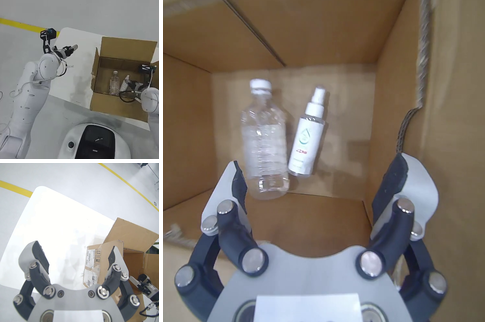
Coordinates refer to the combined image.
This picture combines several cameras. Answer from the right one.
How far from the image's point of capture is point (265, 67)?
0.793 feet

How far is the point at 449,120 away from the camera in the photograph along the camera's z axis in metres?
0.088

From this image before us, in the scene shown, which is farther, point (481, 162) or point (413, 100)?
point (413, 100)

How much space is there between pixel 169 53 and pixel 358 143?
299 millimetres

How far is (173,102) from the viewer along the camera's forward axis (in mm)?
203

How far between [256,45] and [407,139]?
0.201 metres

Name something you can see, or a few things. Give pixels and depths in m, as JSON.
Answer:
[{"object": "spray bottle", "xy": [307, 136], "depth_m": 0.213}, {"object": "white screw cap", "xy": [260, 84], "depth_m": 0.207}]

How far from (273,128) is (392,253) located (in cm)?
21.3

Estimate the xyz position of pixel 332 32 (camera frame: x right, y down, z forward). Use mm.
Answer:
(9, -136, 154)

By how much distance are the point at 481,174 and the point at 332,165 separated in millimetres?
211

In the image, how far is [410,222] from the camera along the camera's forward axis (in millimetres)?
69

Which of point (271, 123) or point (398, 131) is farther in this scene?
point (271, 123)

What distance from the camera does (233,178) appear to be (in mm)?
99

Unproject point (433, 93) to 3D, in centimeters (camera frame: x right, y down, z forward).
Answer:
(6.9, -4.2, 9.6)

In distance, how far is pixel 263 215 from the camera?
8.86 inches

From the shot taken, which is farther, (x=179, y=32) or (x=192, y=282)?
(x=179, y=32)

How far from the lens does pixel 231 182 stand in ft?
0.313

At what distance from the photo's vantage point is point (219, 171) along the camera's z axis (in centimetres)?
30.3
